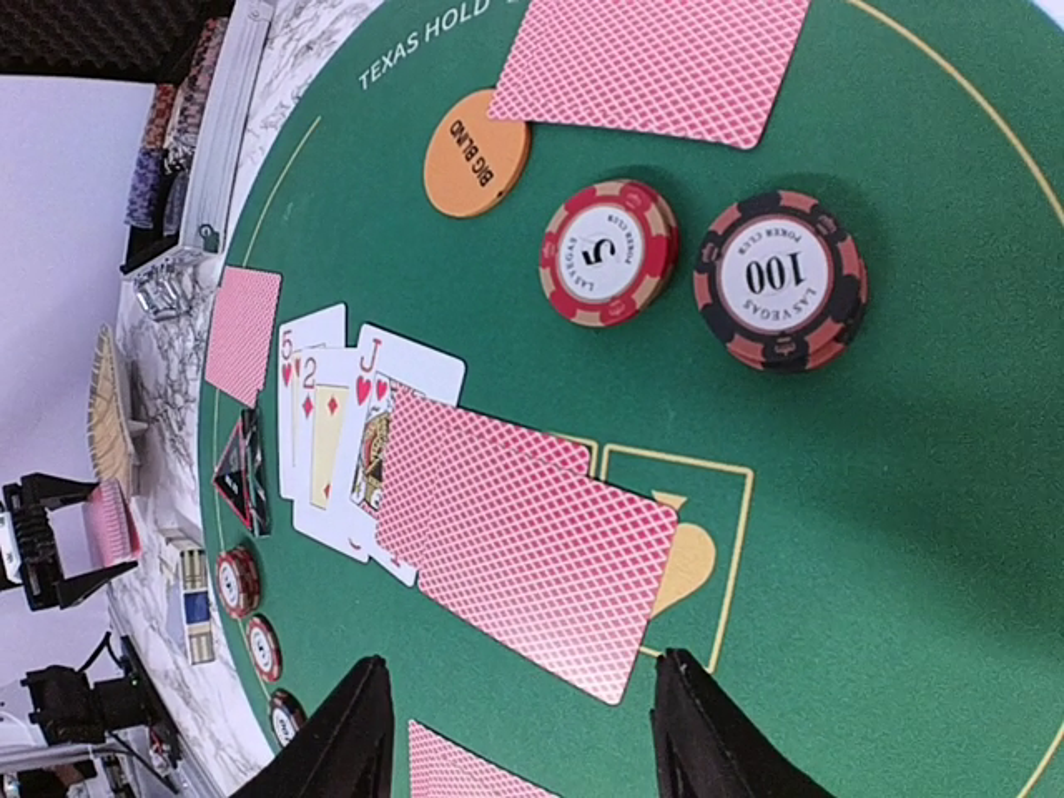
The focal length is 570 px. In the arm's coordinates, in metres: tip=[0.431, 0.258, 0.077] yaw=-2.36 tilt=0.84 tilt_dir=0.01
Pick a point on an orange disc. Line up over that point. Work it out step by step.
Orange disc: at (477, 153)
Spot straight below the gripper: (669, 605)
Offset right in the picture ~ -0.061 m
Offset up in the picture ~ 0.144 m
Picture right, in the arm's axes = (cos(yaw), sin(yaw)) = (cos(-2.36), sin(-2.36)) = (-0.710, -0.704)
Picture up, in the arm's axes = (-sin(yaw), cos(yaw)) = (0.704, -0.710)
Move = offset right * picture right + offset up * picture up = -0.061 * (-0.710, -0.704) + 0.144 * (0.704, -0.710) = (0.145, -0.059) m
Goal = tip + move = (0.431, 0.258) + (0.145, -0.059) = (0.576, 0.199) m
Length of the move = sqrt(0.145**2 + (-0.059)**2) = 0.157 m
Lined up before the move (within 0.02 m)? 0.157 >= 0.02, so no
